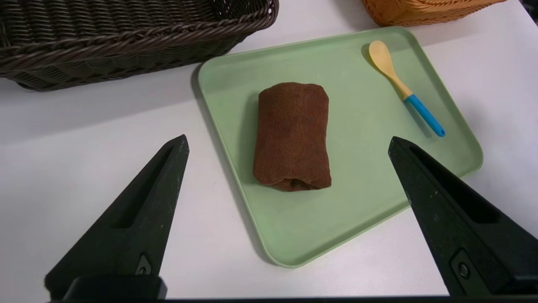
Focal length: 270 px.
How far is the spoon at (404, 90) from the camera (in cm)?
41.4
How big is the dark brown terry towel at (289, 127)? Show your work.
Real size ≈ 12.3 cm
Edge pixels: (288, 82), (292, 190)
Size in the image = √((292 − 288)² + (190 − 82)²) = 108 px
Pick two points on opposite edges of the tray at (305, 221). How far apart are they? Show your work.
Real size ≈ 27.0 cm
Edge pixels: (289, 44), (384, 219)
Size in the image = √((384 − 289)² + (219 − 44)²) = 199 px
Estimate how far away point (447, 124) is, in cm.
43.0
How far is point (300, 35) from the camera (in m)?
0.409
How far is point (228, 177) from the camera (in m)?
0.310
